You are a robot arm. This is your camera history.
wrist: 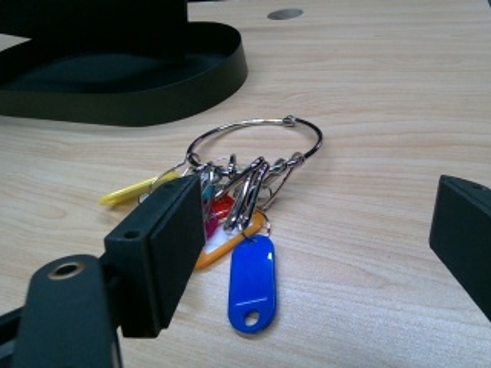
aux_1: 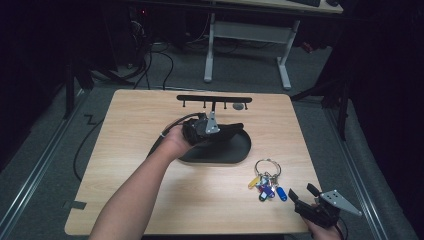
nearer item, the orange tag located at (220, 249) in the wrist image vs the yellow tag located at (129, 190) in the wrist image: orange tag
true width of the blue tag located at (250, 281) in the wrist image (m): 0.022
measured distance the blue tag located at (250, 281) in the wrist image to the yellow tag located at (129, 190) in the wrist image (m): 0.095
